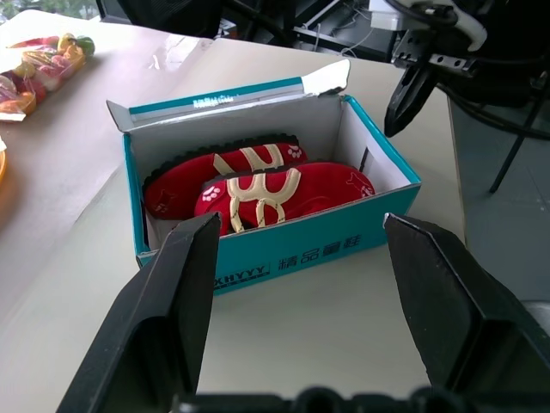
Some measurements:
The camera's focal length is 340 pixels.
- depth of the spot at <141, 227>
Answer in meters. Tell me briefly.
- From where the picture was taken, the spot at <141, 227> is about 0.249 meters away.
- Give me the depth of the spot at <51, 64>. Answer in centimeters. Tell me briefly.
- The spot at <51, 64> has a depth from the camera of 46.8 centimeters.
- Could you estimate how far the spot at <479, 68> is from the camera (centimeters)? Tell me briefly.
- The spot at <479, 68> is at a depth of 26.8 centimeters.
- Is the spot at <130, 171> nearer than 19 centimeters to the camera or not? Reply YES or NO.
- NO.
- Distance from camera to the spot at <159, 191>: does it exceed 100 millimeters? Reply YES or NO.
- YES.
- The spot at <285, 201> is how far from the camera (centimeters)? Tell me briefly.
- In this image, the depth of the spot at <285, 201> is roughly 25.9 centimeters.
